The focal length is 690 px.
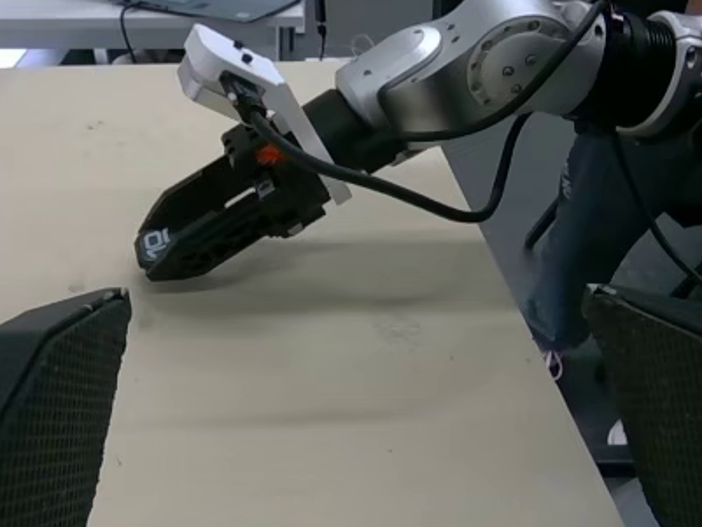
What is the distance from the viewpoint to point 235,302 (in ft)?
1.21

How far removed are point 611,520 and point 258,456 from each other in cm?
14.3

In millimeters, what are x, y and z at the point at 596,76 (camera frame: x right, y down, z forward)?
(126, -97, 360)

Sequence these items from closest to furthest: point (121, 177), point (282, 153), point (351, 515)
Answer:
point (351, 515)
point (282, 153)
point (121, 177)

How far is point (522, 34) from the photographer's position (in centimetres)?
32.8

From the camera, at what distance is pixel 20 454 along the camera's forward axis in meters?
0.06

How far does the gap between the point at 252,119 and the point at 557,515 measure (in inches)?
8.38

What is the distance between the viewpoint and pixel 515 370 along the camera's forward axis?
343 mm

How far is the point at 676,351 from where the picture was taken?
83 millimetres

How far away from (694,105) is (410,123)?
0.15 meters

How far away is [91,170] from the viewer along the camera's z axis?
48.3 centimetres

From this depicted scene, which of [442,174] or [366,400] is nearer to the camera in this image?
[366,400]

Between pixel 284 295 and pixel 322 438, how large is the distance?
0.319ft

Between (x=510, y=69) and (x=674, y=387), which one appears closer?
(x=674, y=387)

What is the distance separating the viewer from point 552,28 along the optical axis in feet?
1.09

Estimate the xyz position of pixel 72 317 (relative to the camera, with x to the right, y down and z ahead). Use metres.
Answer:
(-0.035, 0.007, 0.083)

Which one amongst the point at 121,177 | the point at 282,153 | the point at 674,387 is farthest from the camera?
the point at 121,177

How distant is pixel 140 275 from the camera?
384 millimetres

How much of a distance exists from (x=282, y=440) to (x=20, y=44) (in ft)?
2.59

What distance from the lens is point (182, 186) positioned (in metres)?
0.37

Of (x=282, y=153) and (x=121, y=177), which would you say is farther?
(x=121, y=177)

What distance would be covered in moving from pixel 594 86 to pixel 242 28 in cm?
61.0

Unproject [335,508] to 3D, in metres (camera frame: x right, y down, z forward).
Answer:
(-0.007, 0.096, 0.272)
